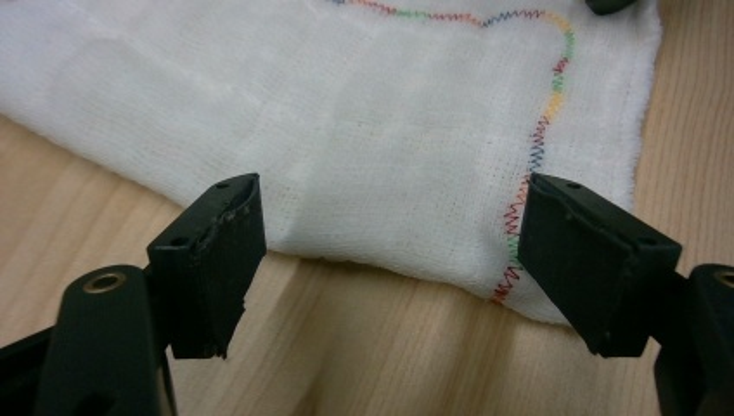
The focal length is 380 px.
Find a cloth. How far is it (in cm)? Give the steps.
Position in the image: (393, 106)
Endpoints: (94, 161), (634, 161)
Apparent size = 634 - 94 = 540 px
Physical size ≈ 19.4 cm
Distance = focal length × physical size / apparent size = 380 × 19.4 / 540 = 13.7 cm
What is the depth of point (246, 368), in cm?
10.6
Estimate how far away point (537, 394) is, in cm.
10.2
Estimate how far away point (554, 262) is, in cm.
8.6
